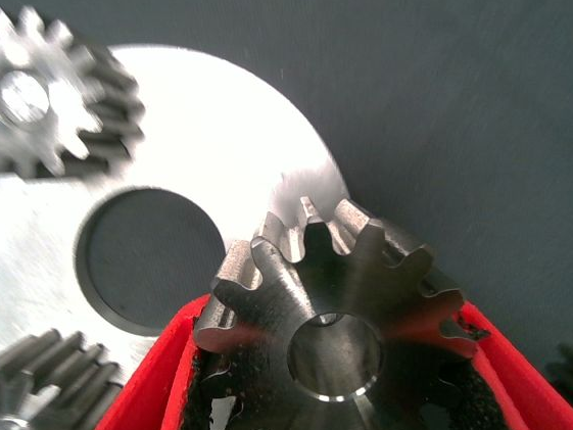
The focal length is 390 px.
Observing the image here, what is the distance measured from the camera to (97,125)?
10.1 centimetres

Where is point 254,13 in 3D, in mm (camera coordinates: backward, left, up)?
(-124, 10, 65)

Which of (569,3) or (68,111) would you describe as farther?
(569,3)

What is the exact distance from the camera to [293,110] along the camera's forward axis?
0.406 feet

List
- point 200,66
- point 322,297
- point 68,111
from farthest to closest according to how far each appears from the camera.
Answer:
point 200,66, point 68,111, point 322,297

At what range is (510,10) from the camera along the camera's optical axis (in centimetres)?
12.5

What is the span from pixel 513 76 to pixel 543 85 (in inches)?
0.42

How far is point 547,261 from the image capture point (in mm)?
136

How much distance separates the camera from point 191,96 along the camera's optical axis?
12.1cm

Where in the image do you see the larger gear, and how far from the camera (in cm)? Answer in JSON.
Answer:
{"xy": [386, 278], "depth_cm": 6.7}

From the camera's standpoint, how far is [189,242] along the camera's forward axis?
0.132 metres

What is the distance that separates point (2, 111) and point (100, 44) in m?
0.033

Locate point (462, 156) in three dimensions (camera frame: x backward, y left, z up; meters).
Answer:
(-0.131, -0.059, 0.020)

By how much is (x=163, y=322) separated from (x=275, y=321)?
0.081 metres

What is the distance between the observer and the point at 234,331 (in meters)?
0.069

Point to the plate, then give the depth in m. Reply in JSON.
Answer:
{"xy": [210, 115], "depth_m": 0.122}

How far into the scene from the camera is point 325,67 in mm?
127

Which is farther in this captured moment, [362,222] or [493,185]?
[493,185]
